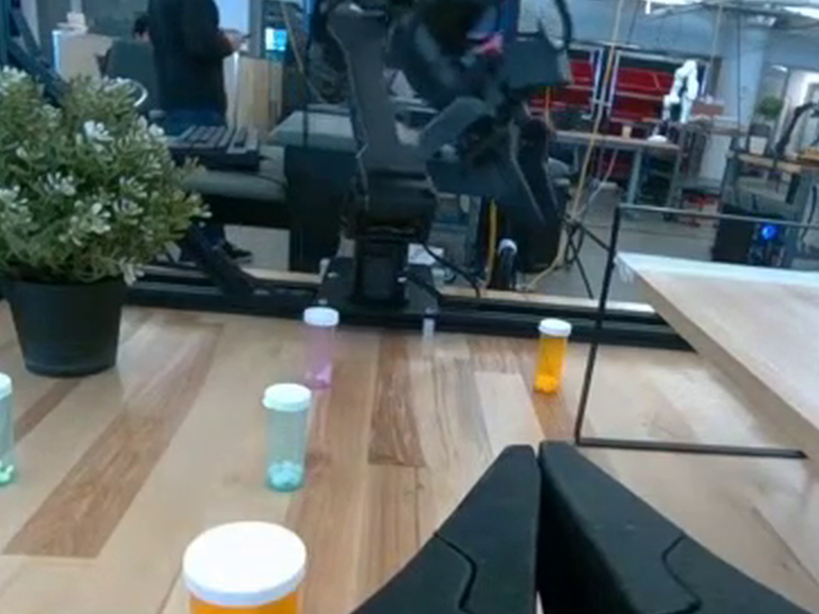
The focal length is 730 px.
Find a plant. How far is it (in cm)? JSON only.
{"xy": [48, 197], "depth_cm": 47.5}
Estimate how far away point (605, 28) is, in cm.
415.2
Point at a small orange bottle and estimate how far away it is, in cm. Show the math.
Location: (244, 560)
Edges: (183, 572), (303, 572)
Apparent size = 303 - 183 = 120 px
Real size ≈ 4.3 cm
Depth = focal length * real size / apparent size = 730 * 4.3 / 120 = 26.2 cm
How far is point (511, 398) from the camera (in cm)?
62.0
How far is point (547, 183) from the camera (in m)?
0.62
